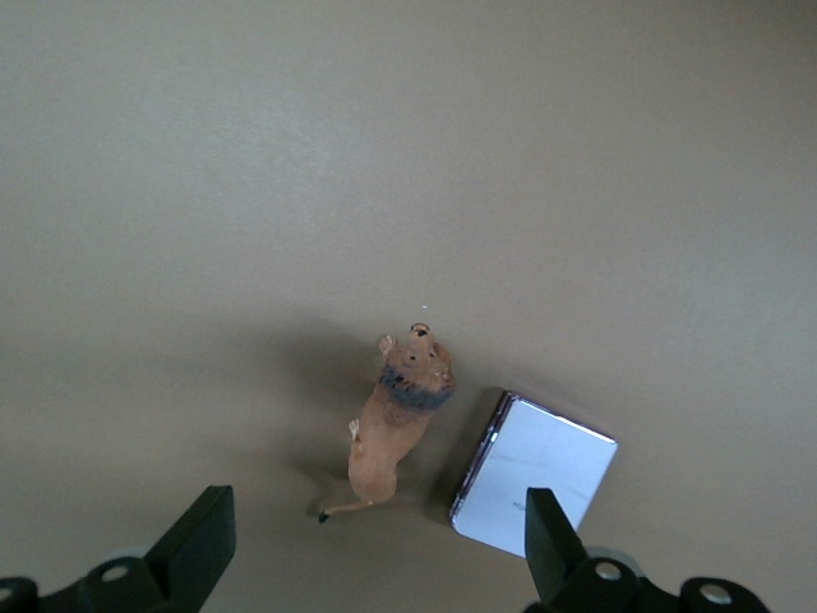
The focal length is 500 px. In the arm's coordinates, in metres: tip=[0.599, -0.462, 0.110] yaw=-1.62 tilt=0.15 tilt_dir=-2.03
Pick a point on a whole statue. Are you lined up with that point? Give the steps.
Whole statue: at (397, 427)
Where the gripper would land: (369, 422)
Offset right in the picture ≈ 0.013 m
Offset up in the picture ≈ 0.001 m
Picture right, in the arm's axes = (cos(yaw), sin(yaw)) = (cos(-1.62), sin(-1.62)) = (-0.049, -0.999)
Picture up, in the arm's axes = (-sin(yaw), cos(yaw)) = (0.999, -0.049)
Move = offset right · picture right + offset up · picture up = 0.013 · (-0.049, -0.999) + 0.001 · (0.999, -0.049) = (0.000, -0.013) m
Goal = tip + move = (0.599, -0.462) + (0.000, -0.013) = (0.599, -0.475) m
Length of the move = √(0.000² + (-0.013)²) = 0.013 m
Lined up (within 0.02 m)? 0.013 < 0.02, so yes
